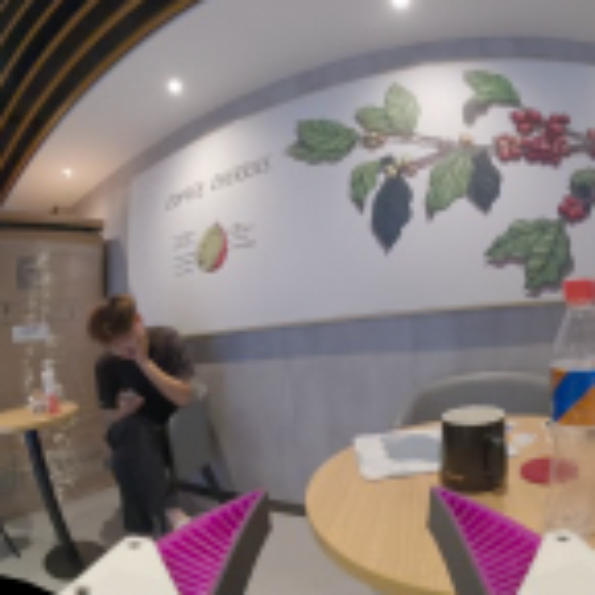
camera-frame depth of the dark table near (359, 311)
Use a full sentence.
I can't spot any dark table.

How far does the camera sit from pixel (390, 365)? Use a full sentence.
Pixel (390, 365) is at a depth of 1.49 m.

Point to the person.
(134, 411)

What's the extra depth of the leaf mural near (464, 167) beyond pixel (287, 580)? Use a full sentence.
Behind pixel (287, 580), at a greater camera distance, sits the leaf mural near (464, 167), by 0.21 m.

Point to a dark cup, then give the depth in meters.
(473, 448), 0.38 m

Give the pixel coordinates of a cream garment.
The camera can't see the cream garment from here.

